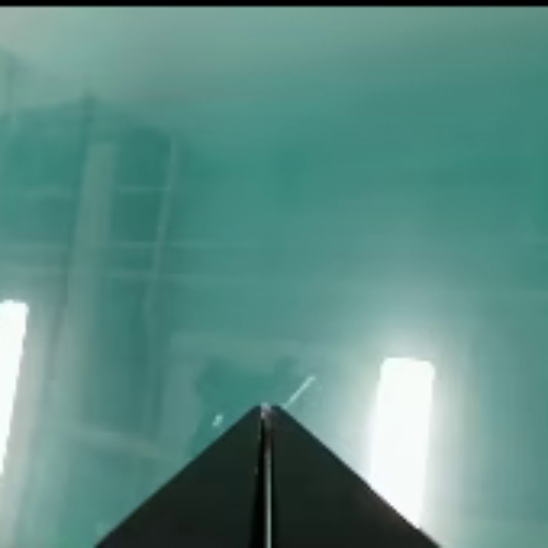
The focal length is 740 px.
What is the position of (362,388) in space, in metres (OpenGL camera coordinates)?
(0.053, -0.068, -0.441)

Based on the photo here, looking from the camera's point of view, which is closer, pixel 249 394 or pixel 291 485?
pixel 291 485

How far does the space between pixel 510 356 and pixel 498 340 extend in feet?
0.036

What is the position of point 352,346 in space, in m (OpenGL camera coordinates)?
(0.048, -0.044, -0.450)

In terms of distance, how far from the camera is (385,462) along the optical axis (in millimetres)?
426

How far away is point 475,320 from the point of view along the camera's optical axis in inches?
16.43

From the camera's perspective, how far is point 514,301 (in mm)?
409

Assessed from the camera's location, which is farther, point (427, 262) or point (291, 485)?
point (427, 262)

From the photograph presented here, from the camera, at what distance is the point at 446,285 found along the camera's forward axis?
0.429 metres

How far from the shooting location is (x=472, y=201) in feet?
1.418

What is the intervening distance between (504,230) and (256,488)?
1.087 feet

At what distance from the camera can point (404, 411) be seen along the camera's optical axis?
1.400 ft

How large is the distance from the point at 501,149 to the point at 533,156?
1.8 cm

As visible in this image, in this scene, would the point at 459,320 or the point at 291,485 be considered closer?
the point at 291,485

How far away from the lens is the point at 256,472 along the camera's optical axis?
0.128m

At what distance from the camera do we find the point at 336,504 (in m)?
0.117

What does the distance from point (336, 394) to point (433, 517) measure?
0.089m

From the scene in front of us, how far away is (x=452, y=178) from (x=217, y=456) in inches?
13.31

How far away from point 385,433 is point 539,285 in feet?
0.388

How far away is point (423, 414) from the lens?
1.380 feet

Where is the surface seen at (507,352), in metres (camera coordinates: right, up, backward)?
(0.126, -0.043, -0.405)
